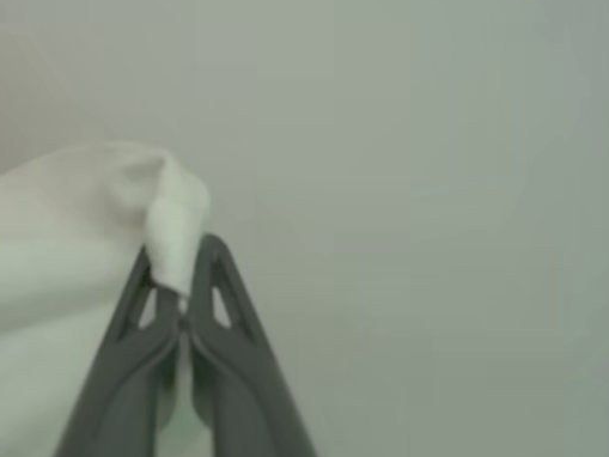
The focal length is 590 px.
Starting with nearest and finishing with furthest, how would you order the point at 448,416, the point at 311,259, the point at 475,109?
1. the point at 475,109
2. the point at 311,259
3. the point at 448,416

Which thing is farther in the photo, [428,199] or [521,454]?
[521,454]

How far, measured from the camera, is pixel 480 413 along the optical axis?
0.34m

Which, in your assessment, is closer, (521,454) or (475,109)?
(475,109)

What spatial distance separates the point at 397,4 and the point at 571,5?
6.6 centimetres

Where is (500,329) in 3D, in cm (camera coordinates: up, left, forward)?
(-4.9, -9.3, 31.2)

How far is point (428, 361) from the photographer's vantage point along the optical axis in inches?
12.84

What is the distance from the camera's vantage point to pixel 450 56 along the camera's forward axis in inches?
10.04

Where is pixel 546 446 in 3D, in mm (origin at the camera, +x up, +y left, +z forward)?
(-117, -126, 344)

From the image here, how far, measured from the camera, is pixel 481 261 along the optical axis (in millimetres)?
296

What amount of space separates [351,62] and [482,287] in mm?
126

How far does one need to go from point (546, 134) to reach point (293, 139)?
0.342ft

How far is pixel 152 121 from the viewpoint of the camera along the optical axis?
0.899 ft

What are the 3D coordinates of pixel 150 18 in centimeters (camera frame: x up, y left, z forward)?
(9.4, 6.8, 25.2)

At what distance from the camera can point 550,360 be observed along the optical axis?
0.32m

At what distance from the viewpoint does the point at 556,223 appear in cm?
28.4

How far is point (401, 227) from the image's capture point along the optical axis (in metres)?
0.29

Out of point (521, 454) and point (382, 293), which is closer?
point (382, 293)

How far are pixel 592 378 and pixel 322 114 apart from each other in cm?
18.8

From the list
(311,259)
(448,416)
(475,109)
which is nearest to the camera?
(475,109)

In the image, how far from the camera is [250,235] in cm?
29.8

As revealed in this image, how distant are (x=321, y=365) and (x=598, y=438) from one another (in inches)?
5.68

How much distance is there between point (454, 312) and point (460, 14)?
14.1 centimetres
